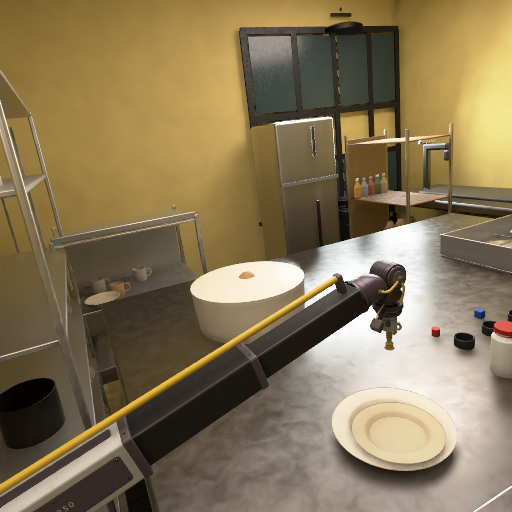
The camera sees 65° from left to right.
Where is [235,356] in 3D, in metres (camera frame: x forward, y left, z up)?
(0.806, 0.041, -0.203)

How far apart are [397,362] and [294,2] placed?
394.0 cm

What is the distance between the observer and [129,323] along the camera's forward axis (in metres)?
1.871

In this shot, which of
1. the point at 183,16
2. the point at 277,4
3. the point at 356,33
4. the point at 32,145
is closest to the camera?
the point at 32,145

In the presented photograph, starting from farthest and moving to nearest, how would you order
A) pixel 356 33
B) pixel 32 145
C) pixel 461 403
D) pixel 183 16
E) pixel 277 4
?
pixel 356 33, pixel 277 4, pixel 183 16, pixel 32 145, pixel 461 403

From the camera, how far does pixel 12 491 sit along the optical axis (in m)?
0.669

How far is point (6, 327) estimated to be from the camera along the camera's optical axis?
3.887 feet

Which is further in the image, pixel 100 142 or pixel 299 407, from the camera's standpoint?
pixel 100 142

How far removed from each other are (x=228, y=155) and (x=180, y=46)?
1057 mm

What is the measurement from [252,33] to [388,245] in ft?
8.430

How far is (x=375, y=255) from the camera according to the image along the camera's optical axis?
238.9 cm

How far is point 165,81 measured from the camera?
3638 millimetres

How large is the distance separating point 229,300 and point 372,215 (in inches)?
112.73

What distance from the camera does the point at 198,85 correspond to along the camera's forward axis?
3.768 metres

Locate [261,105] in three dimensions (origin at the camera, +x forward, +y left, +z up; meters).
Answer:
(4.011, -0.055, 1.509)

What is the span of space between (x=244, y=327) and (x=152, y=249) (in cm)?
157.5

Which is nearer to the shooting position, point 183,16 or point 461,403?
point 461,403

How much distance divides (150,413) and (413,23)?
494.7 cm

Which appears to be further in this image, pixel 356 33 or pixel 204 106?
pixel 356 33

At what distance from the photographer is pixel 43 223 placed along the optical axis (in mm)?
3459

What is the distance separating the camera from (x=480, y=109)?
387.9cm

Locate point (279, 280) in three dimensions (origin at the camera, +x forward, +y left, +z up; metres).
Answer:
(1.637, -0.096, -0.100)

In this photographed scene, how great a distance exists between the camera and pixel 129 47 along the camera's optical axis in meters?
3.457
